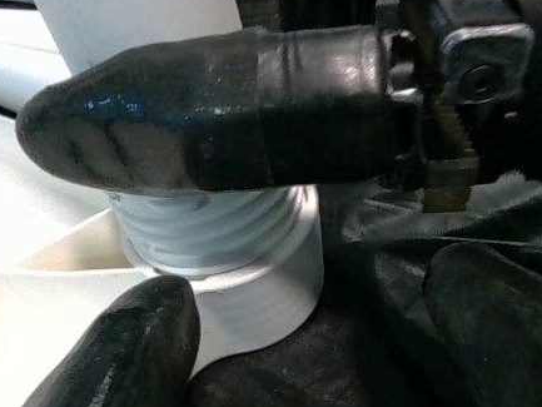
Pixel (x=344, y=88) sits 7 cm from the camera.
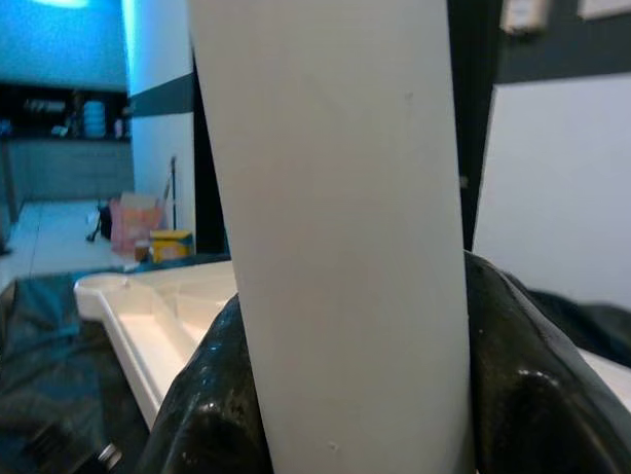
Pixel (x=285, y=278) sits 6 cm from the camera.
